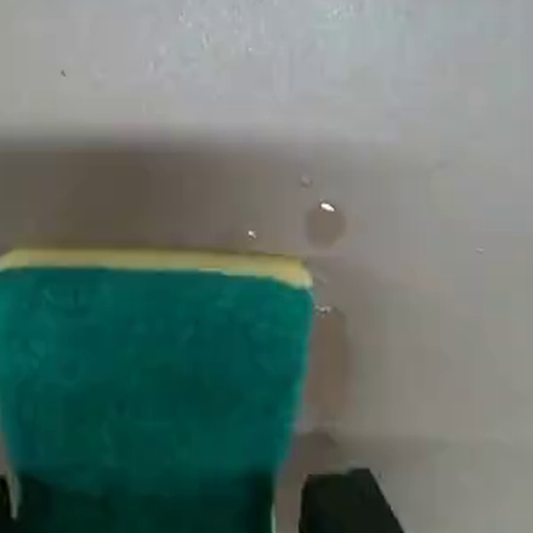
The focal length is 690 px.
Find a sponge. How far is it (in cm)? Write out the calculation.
Pixel: (150, 368)
Endpoints: (12, 468), (277, 470)
Size in pixels = sqrt((277 - 12)^2 + (470 - 468)^2) = 265 px
Actual size ≈ 5.7 cm
Distance from the camera = focal length * actual size / size in pixels = 690 * 5.7 / 265 = 14.8 cm
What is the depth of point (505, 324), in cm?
17.3
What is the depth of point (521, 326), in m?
0.173
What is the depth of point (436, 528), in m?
0.186
